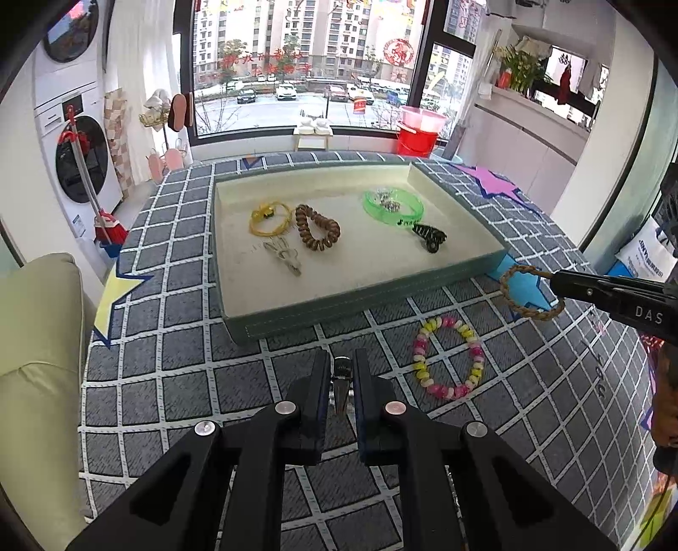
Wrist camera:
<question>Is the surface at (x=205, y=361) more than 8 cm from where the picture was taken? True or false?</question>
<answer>True</answer>
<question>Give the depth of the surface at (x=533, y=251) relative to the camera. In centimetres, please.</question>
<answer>Its depth is about 31.7 cm.</answer>
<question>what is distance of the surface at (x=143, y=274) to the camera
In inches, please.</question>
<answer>Its depth is about 8.2 in.</answer>
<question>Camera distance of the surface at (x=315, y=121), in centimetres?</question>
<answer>The depth is 162.1 cm.</answer>
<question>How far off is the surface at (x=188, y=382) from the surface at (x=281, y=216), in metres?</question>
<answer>They're about 0.199 m apart.</answer>
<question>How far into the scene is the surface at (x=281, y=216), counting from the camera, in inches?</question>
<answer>The surface at (x=281, y=216) sits about 11.1 in away.</answer>
